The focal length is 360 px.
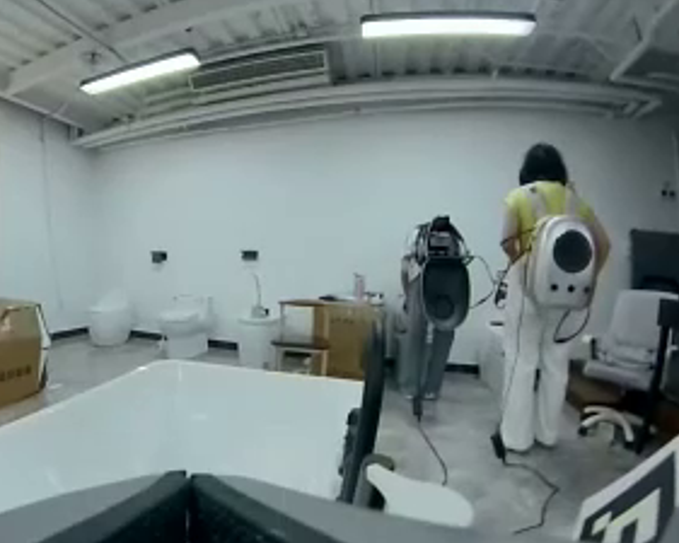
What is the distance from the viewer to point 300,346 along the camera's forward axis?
2.754 metres

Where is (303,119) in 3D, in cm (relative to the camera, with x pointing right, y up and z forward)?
(-31.4, 163.7, 386.6)

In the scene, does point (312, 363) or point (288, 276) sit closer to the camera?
point (312, 363)

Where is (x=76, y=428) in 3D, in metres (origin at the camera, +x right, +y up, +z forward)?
(-0.632, -0.409, 0.696)

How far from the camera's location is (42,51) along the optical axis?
2296mm

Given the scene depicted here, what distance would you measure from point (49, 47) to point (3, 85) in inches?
29.67

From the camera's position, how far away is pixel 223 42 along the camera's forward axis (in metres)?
2.895

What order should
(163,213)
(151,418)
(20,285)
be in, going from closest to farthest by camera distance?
(151,418), (20,285), (163,213)

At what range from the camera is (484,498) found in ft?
5.003

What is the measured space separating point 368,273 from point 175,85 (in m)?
2.867

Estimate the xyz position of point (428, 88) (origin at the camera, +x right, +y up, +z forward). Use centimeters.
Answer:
(87.9, 162.3, 332.2)

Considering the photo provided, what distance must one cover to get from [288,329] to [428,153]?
2.249 meters

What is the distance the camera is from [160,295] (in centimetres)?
400.0

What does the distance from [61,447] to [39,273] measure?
3837mm

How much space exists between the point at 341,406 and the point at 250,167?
336.7cm

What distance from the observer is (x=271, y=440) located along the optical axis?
1112mm

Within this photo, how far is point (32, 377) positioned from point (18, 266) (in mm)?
2073

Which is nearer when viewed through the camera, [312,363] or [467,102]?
[312,363]

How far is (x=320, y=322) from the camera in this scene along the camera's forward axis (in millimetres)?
3009

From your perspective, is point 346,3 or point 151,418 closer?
point 151,418

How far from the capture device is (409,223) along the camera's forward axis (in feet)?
12.487

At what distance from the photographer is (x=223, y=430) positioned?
1.117 m

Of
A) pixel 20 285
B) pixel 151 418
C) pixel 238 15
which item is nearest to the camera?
pixel 151 418
